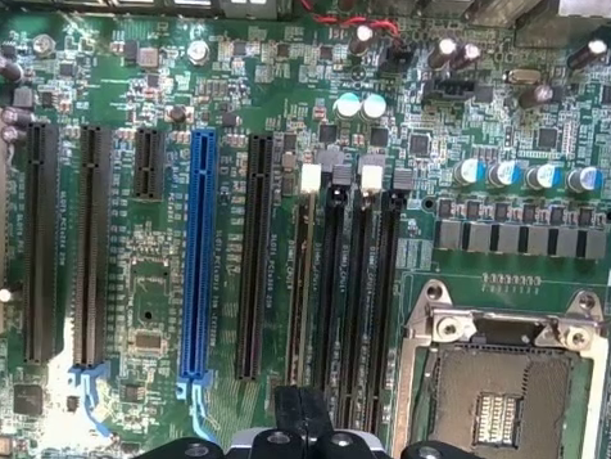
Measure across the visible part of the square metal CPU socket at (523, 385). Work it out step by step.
True size ≈ 7.7 cm
Edges: (401, 372), (602, 395)
Size in the image = √((602 − 401)² + (395 − 372)²) = 202 px
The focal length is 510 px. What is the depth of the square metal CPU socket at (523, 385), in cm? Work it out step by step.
Depth = focal length × true size ÷ size in the image = 510 × 7.7 ÷ 202 = 19.4 cm
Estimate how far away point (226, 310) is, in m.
0.19
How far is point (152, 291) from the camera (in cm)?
19.3
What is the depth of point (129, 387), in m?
0.20
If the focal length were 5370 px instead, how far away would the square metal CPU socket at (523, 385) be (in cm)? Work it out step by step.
Depth = focal length × true size ÷ size in the image = 5370 × 7.7 ÷ 202 = 204.7 cm
